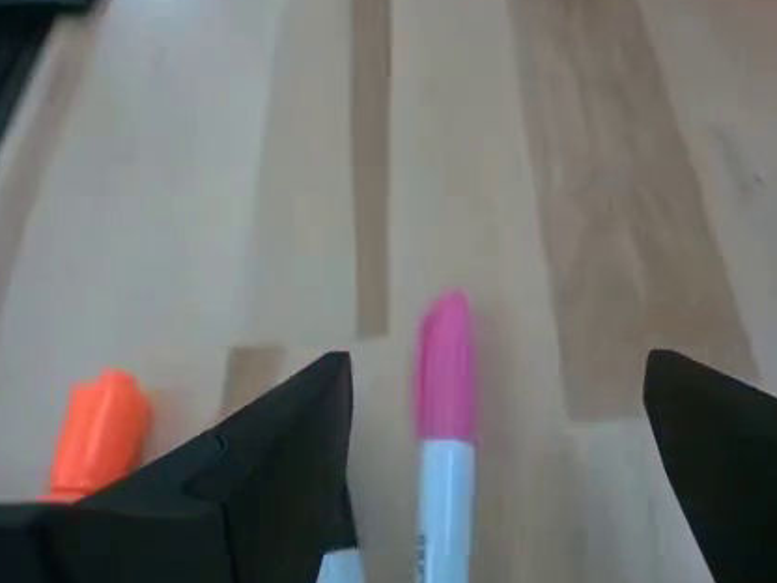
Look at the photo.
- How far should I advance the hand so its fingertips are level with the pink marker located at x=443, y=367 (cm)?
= 3.0
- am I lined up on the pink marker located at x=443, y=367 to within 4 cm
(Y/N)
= Y.
